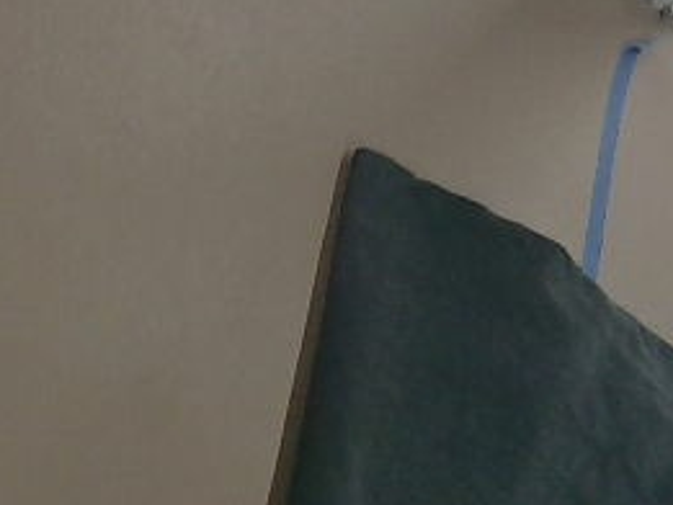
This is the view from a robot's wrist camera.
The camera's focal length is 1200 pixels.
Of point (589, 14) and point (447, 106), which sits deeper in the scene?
point (589, 14)
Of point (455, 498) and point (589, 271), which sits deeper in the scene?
point (589, 271)
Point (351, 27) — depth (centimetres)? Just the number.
44.6
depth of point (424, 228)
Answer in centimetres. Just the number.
43.9
